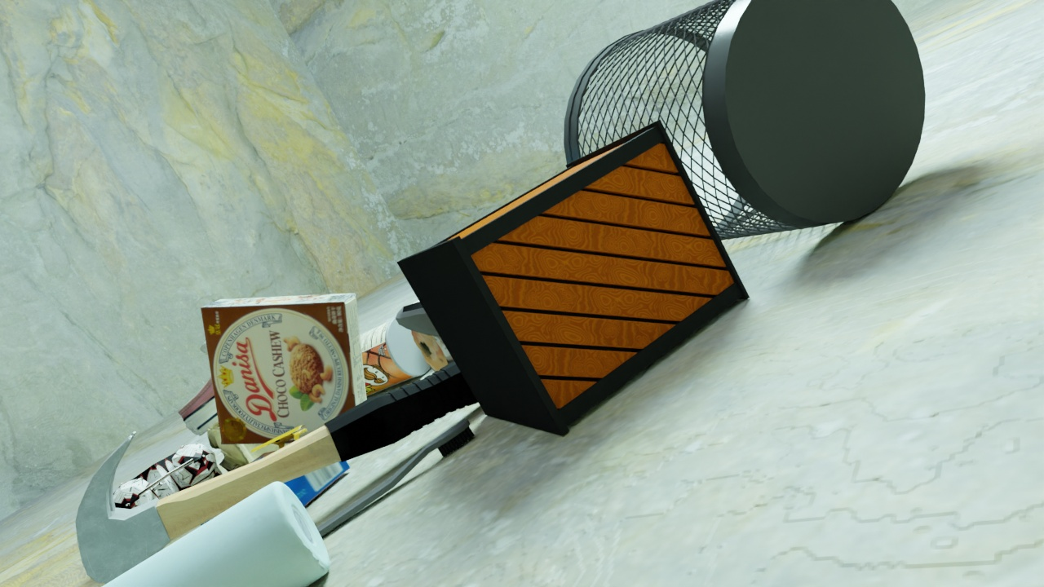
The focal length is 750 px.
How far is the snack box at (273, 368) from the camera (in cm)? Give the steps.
Opposite edges: (210, 368), (362, 368)
Actual span ~ 15.2 cm
Apparent span = 362 - 210 = 152 px
Depth = focal length * actual span / apparent span = 750 * 15.2 / 152 = 75.0 cm
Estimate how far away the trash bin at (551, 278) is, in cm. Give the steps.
Opposite edges: (455, 362), (709, 218)
Actual span ~ 21.4 cm
Apparent span = sqrt((709 - 455)**2 + (362 - 218)**2) = 292 px
Depth = focal length * actual span / apparent span = 750 * 21.4 / 292 = 55.0 cm
